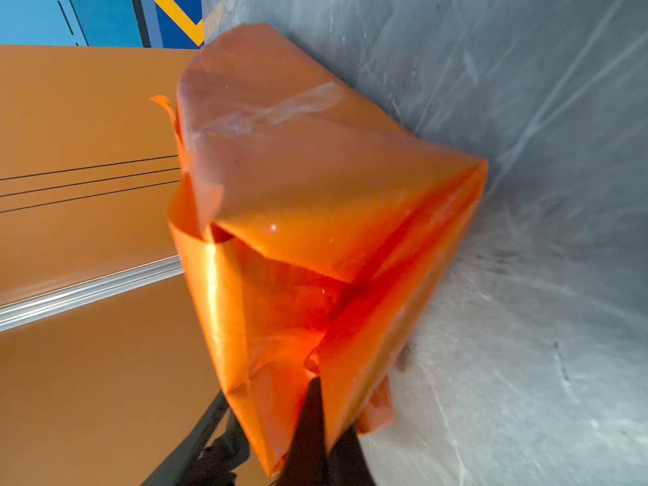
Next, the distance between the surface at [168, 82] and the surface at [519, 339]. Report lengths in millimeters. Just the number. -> 548
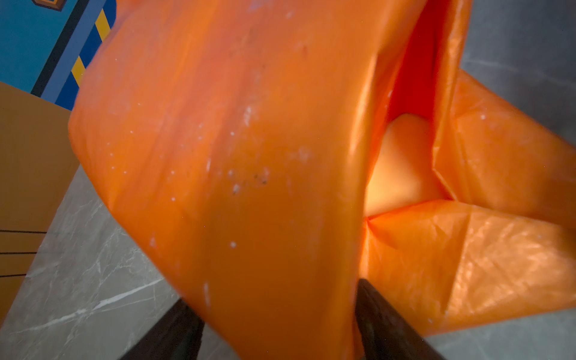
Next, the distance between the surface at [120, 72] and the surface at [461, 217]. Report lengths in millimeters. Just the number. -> 188
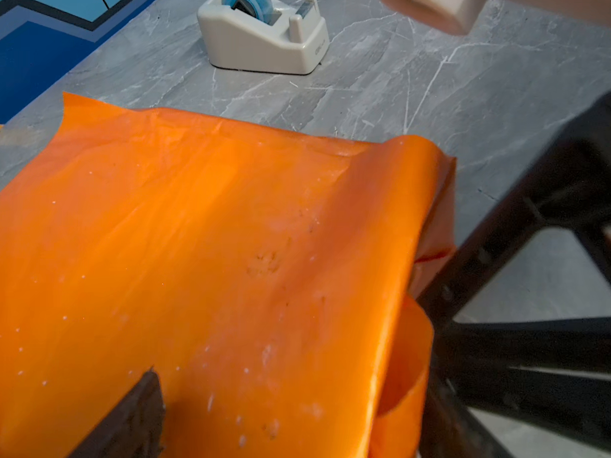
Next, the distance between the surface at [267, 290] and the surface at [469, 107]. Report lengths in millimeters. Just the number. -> 215
